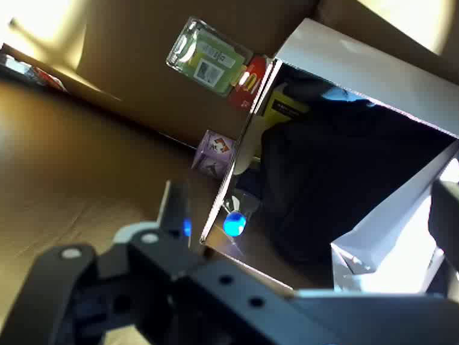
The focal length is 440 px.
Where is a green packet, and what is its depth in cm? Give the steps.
Position in the image: (209, 55)
Edge pixels: (177, 38), (239, 75)
Span in the image = √((239 − 177)² + (75 − 38)²) = 72 px
True span ≈ 12.5 cm
Depth = focal length × true span / span in the image = 440 × 12.5 / 72 = 76.4 cm
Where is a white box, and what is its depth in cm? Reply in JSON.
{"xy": [382, 67], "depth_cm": 64.9}
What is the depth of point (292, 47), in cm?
58.0
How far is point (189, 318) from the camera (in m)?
0.094
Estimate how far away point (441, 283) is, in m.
0.679
